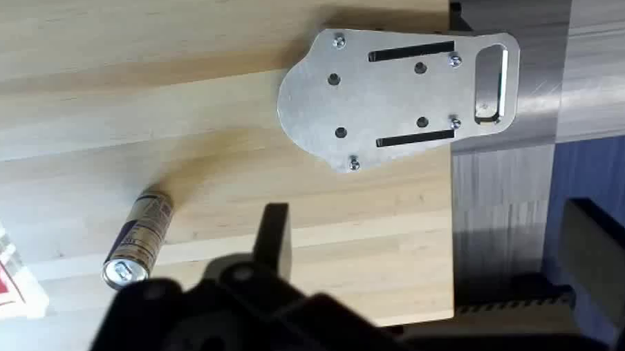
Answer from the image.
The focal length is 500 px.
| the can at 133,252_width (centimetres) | 5.0 |
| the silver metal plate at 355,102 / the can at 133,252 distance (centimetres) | 30.6 |
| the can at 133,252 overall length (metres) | 0.138 |
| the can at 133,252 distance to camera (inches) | 22.4 |
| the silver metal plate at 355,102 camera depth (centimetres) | 59.6 |
